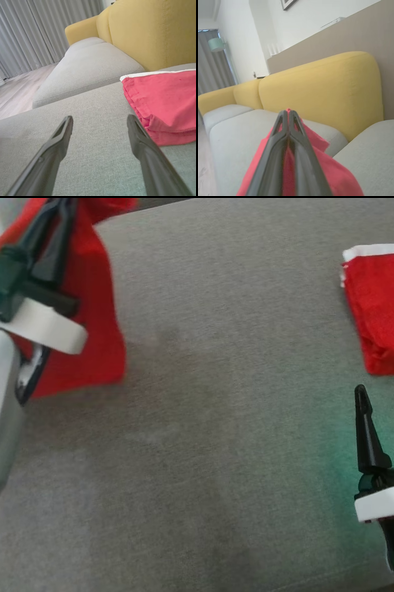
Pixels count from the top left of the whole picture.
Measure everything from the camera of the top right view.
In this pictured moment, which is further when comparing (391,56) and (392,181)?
(391,56)

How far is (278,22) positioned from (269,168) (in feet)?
6.375

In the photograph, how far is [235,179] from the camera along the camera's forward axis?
0.437 metres

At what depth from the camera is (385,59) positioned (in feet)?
2.404

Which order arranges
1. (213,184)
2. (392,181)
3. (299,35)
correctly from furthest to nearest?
(299,35) > (213,184) > (392,181)

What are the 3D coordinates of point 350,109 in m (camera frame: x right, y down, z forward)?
(0.265, 0.057, 0.662)

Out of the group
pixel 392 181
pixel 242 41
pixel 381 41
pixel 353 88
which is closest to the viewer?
pixel 392 181

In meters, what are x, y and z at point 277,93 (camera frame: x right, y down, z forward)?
(-0.158, -0.038, 1.151)

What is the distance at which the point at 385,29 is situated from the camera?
0.694m

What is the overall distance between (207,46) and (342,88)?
11.069 feet

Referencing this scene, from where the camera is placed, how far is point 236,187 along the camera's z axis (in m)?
0.404

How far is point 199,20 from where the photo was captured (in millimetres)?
2757

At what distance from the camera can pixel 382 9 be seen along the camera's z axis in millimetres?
674

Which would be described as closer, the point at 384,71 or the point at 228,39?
the point at 384,71

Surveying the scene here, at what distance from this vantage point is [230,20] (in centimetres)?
228.7

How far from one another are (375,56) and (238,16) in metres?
1.995

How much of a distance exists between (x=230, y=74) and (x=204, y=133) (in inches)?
63.65

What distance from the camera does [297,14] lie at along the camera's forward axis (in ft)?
4.725

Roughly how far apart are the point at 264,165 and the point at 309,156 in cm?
2.2

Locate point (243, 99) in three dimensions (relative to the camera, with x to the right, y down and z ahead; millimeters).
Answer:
(-786, 23, 1965)

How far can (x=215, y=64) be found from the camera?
3.033 m

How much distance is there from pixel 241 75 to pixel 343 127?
253.9cm
